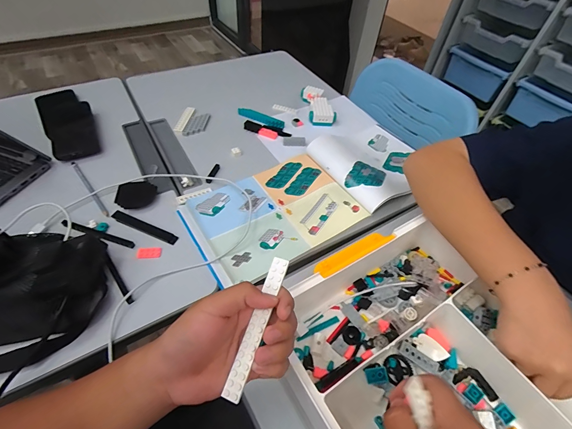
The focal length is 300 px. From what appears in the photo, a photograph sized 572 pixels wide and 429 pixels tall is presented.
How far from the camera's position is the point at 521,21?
109.9cm

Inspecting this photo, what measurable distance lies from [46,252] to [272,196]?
1.083 ft

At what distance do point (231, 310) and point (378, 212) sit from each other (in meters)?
0.366

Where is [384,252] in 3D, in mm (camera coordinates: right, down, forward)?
(137, 53, 417)

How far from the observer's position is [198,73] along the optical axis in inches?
35.62

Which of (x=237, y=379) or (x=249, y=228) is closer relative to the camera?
(x=237, y=379)

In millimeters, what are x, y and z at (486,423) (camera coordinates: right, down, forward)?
(212, 221, 317)

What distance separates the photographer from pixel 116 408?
25.2cm

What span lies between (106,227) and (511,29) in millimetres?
1509

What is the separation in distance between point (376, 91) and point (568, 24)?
748 mm

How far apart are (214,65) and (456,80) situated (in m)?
1.118

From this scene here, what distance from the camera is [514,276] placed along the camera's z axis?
0.309 metres

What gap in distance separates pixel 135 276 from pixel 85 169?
0.927ft

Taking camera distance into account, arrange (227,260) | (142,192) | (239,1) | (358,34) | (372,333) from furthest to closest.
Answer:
(239,1) > (358,34) > (142,192) > (227,260) > (372,333)

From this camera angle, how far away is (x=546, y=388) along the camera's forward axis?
300mm

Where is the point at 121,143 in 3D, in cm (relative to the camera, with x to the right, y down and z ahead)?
(-31.6, -13.7, 57.8)

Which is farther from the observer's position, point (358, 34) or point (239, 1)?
point (239, 1)

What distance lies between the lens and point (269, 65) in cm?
100.2

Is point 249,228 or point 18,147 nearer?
point 249,228

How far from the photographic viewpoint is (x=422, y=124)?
820 millimetres

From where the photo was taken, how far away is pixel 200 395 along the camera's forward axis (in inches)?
9.71

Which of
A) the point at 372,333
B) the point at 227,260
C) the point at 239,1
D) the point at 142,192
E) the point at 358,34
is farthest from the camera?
the point at 239,1

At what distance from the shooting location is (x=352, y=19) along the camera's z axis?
1158mm
